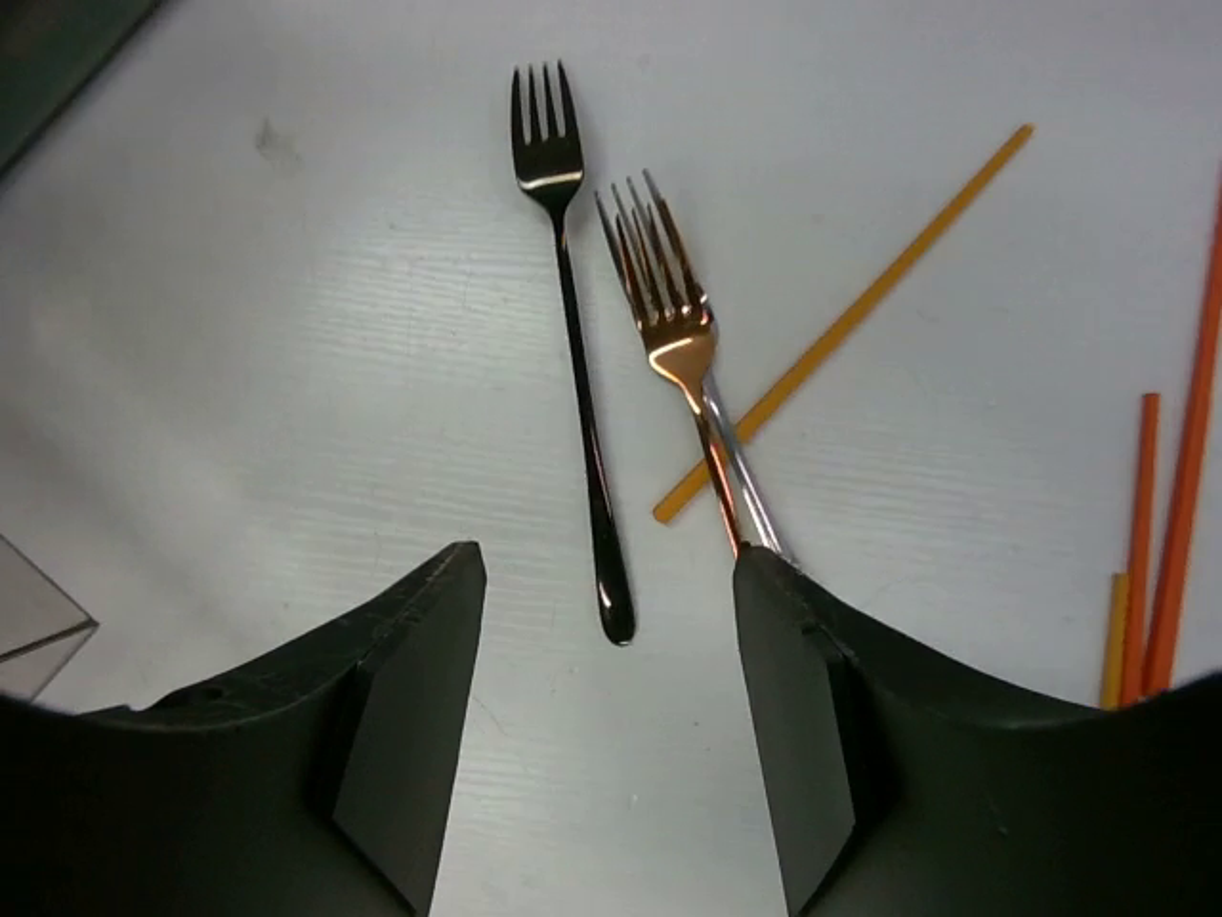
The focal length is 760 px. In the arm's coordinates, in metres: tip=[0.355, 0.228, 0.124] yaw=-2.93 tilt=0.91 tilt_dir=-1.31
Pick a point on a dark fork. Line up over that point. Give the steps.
Dark fork: at (548, 163)
Spot straight below the gripper: (631, 531)
Offset right in the picture ≈ -0.026 m
Offset up in the picture ≈ 0.127 m
Picture right, in the arm's axes = (cos(yaw), sin(yaw)) = (cos(-2.93), sin(-2.93)) = (-0.978, -0.210)
Picture up, in the arm's axes = (-sin(yaw), cos(yaw)) = (0.210, -0.978)
Move = offset right × picture right + offset up × picture up = -0.026 × (-0.978, -0.210) + 0.127 × (0.210, -0.978) = (0.052, -0.119) m
Goal = tip + move = (0.355, 0.228) + (0.052, -0.119) = (0.407, 0.109) m
Length of the move = √(0.052² + (-0.119)²) = 0.130 m
Already lined up (within 0.02 m)? 0.130 ≥ 0.02, so no
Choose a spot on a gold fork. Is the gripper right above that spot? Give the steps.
Gold fork: at (673, 319)
Spot straight below the gripper: (631, 531)
Offset right in the picture ≈ 0.016 m
Offset up in the picture ≈ 0.073 m
Picture right, in the arm's axes = (cos(yaw), sin(yaw)) = (cos(-2.93), sin(-2.93)) = (-0.978, -0.210)
Picture up, in the arm's axes = (-sin(yaw), cos(yaw)) = (0.210, -0.978)
Move = offset right × picture right + offset up × picture up = 0.016 × (-0.978, -0.210) + 0.073 × (0.210, -0.978) = (0.000, -0.075) m
Goal = tip + move = (0.355, 0.228) + (0.000, -0.075) = (0.355, 0.153) m
Length of the move = √(0.000² + (-0.075)²) = 0.075 m
Lined up (within 0.02 m)? 0.075 ≥ 0.02, so no
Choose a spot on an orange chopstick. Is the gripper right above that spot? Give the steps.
Orange chopstick: at (1173, 572)
Spot straight below the gripper: (631, 531)
Offset right in the picture ≈ 0.183 m
Offset up in the picture ≈ -0.015 m
Picture right, in the arm's axes = (cos(yaw), sin(yaw)) = (cos(-2.93), sin(-2.93)) = (-0.978, -0.210)
Picture up, in the arm's axes = (-sin(yaw), cos(yaw)) = (0.210, -0.978)
Move = offset right × picture right + offset up × picture up = 0.183 × (-0.978, -0.210) + (-0.015) × (0.210, -0.978) = (-0.182, -0.024) m
Goal = tip + move = (0.355, 0.228) + (-0.182, -0.024) = (0.173, 0.204) m
Length of the move = √((-0.182)² + (-0.024)²) = 0.184 m
Lined up (within 0.02 m)? 0.184 ≥ 0.02, so no
